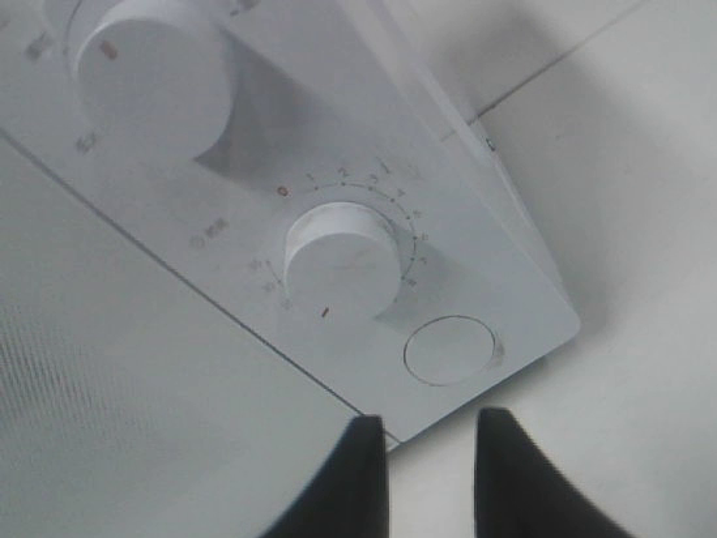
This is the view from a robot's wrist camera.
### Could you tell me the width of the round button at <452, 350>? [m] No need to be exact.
The real width of the round button at <452, 350> is roughly 0.04 m.

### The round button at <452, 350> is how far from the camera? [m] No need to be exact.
Judging by eye, the round button at <452, 350> is 0.25 m from the camera.

